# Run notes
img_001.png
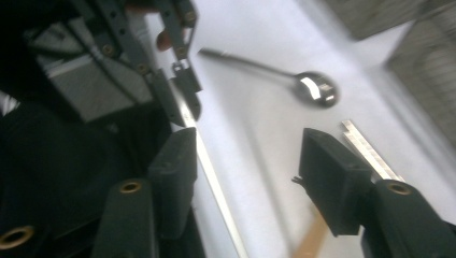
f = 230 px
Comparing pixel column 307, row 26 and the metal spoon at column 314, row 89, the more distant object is pixel column 307, row 26.
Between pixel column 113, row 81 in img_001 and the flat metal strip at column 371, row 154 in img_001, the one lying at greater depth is pixel column 113, row 81 in img_001.
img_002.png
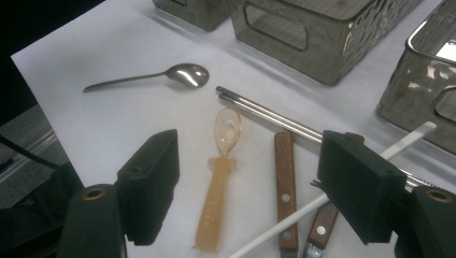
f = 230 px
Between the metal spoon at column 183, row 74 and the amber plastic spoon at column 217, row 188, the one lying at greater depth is the metal spoon.
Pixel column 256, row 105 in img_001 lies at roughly 265 mm from the camera.
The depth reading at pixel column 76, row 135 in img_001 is 295 mm.
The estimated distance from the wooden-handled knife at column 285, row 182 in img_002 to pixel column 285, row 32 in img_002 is 171 mm.
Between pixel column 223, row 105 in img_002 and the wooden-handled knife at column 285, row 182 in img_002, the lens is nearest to the wooden-handled knife at column 285, row 182 in img_002.
